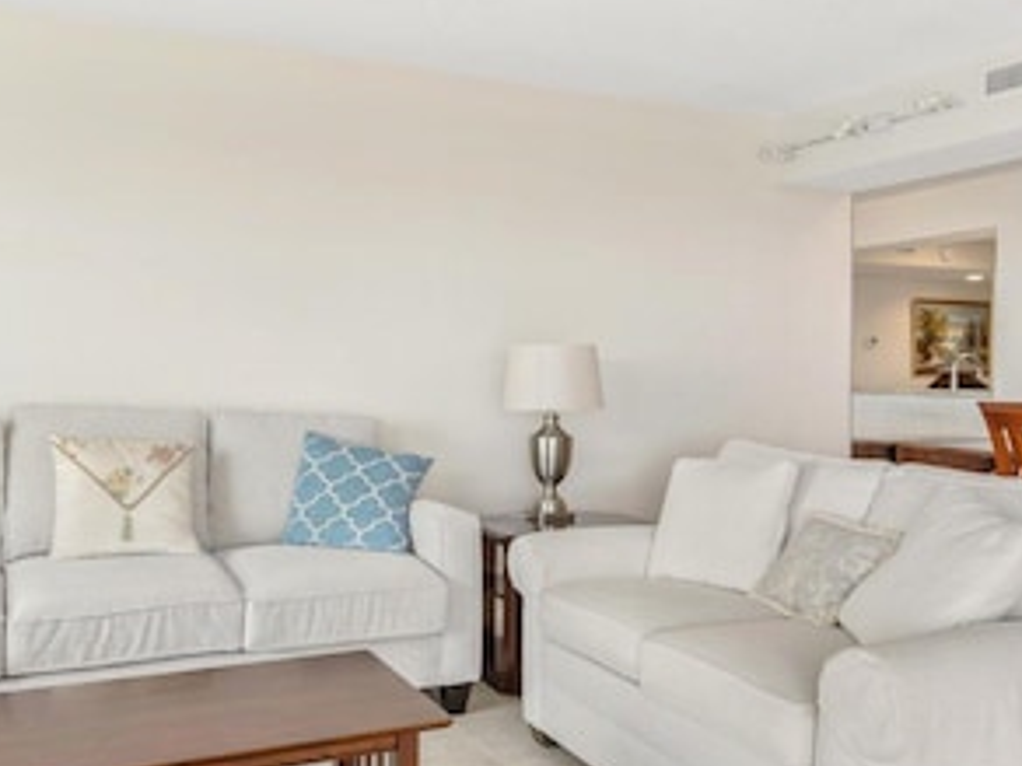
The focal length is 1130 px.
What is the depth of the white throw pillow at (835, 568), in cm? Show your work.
Endpoints: (855, 521), (794, 617)
Actual size ≈ 30.4 cm
Apparent size = sqrt((855 - 794)^2 + (617 - 521)^2) = 114 px
Depth = focal length * actual size / apparent size = 1130 * 30.4 / 114 = 301.3 cm
